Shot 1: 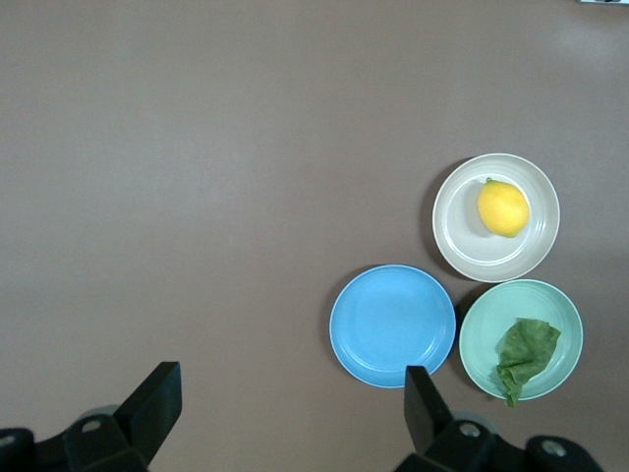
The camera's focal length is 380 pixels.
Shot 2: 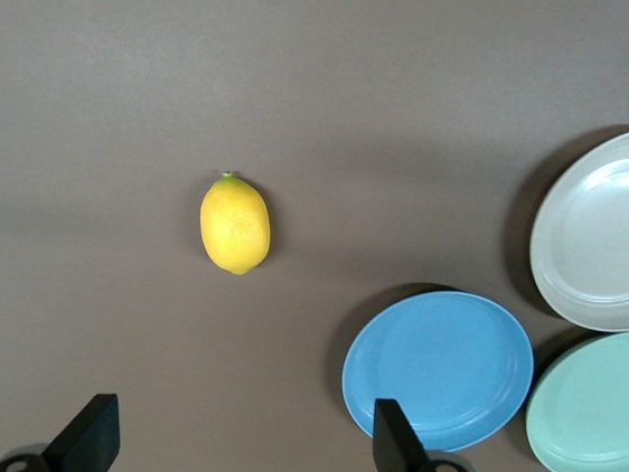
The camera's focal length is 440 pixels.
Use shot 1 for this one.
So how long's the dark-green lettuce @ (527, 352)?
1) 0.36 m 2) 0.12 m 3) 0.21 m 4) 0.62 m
2
